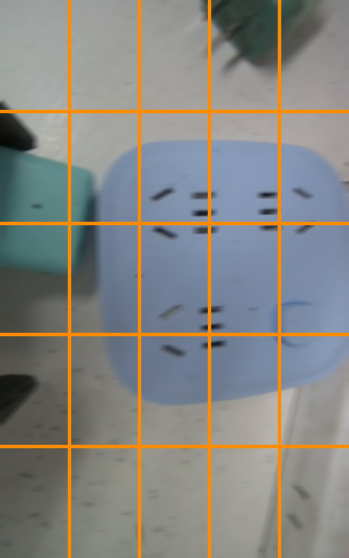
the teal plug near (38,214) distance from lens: 7.7cm
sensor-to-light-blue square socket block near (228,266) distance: 9.2cm
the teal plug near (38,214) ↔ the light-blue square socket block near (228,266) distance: 6.4cm
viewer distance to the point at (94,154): 10.8cm
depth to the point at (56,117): 10.4cm
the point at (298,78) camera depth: 12.8cm
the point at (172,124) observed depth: 11.5cm
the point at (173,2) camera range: 11.2cm
